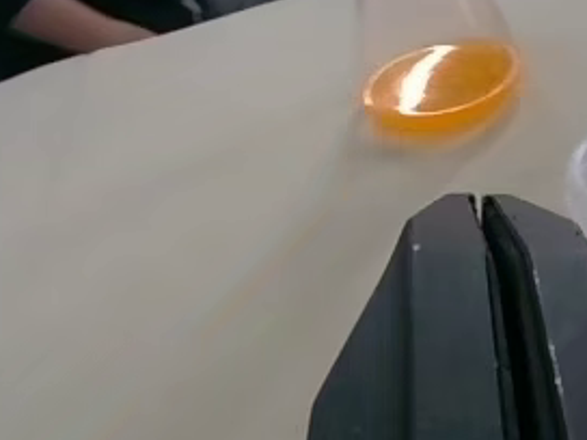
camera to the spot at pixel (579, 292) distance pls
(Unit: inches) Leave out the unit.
2.8
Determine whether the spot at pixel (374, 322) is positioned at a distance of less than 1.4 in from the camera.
No
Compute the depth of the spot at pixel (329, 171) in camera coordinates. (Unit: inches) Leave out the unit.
17.4
